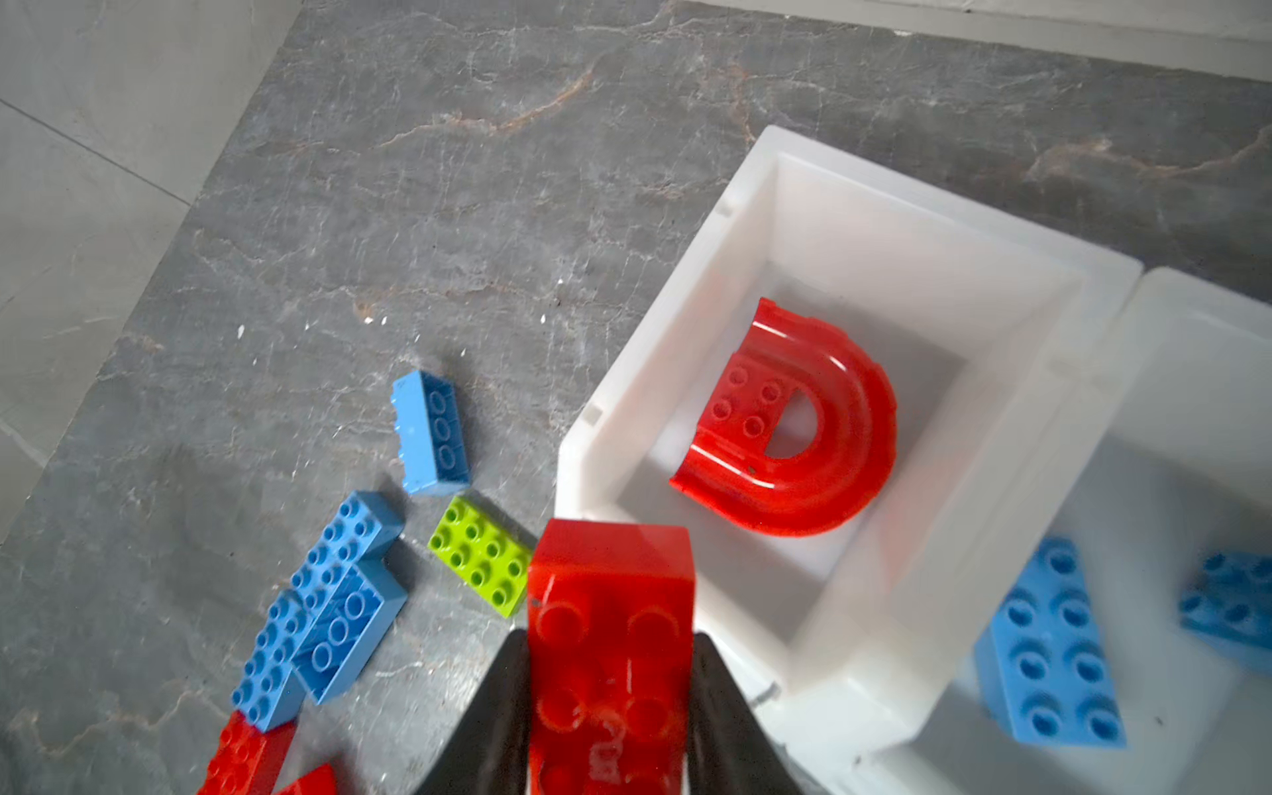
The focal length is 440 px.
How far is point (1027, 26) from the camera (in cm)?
22.9
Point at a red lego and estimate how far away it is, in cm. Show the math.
Position in the image: (611, 575)
Endpoints: (530, 657), (691, 657)
Apparent size = 691 − 530 = 161 px
Real size ≈ 2.9 cm
Distance from the camera = focal length × real size / apparent size = 440 × 2.9 / 161 = 7.9 cm
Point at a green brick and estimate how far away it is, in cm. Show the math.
Position in the image: (474, 548)
Endpoints: (462, 579), (504, 532)
Apparent size = √((504 − 462)² + (579 − 532)²) = 63 px
Real size ≈ 3.4 cm
Distance from the camera = focal length × real size / apparent size = 440 × 3.4 / 63 = 23.7 cm
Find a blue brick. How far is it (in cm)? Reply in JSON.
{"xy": [1040, 652], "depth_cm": 15.2}
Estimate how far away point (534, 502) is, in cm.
25.1
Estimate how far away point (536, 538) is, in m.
0.246
